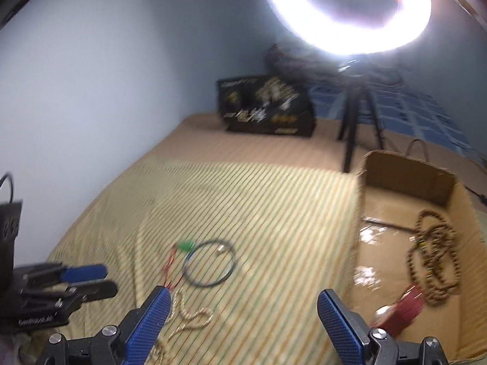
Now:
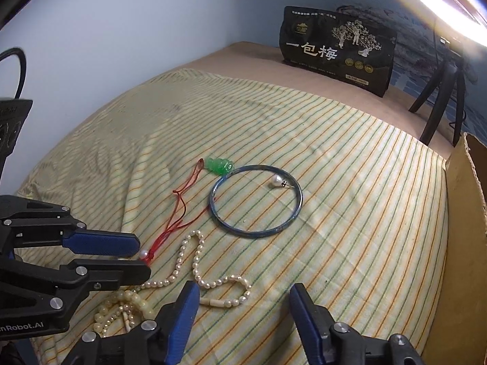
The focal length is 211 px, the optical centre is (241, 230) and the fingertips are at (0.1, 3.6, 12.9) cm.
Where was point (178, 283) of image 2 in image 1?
[174, 321]
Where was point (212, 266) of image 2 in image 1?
[190, 307]
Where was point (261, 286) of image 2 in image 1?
[217, 312]
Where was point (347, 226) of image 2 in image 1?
[267, 266]
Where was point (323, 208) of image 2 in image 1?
[250, 259]
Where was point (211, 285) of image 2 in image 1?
[191, 317]
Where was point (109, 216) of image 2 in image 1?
[125, 288]
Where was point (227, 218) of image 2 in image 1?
[195, 278]
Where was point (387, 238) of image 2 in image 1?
[297, 266]
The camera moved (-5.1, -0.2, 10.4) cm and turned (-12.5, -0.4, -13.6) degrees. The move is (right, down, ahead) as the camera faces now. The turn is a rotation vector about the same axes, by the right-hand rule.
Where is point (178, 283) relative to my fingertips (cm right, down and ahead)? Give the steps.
Same point in image 1: (174, 321)
Lens distortion: too large to triangulate
Estimated depth ≈ 13.3 cm
Right of the camera ≈ -4.2 cm
Down from the camera ≈ 3.5 cm
From the fingertips = (right, down, depth) − fingertips = (-4.2, 3.5, 13.3) − (0.1, 3.6, 12.9) = (-4.3, -0.1, 0.4) cm
Would closing now pinch that exact spot? maybe
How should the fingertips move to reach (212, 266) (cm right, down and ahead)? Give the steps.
Same point in image 1: (190, 307)
Lens distortion: too large to triangulate
Estimated depth ≈ 13.6 cm
Right of the camera = (x − centre x) × depth / focal length = (212 − 241) × 13.6 / 211 = -1.9 cm
Down from the camera = (y − centre y) × depth / focal length = (266 − 230) × 13.6 / 211 = 2.3 cm
From the fingertips = (right, down, depth) − fingertips = (-1.9, 2.3, 13.6) − (0.1, 3.6, 12.9) = (-2.0, -1.3, 0.7) cm
Would closing now pinch that exact spot? maybe
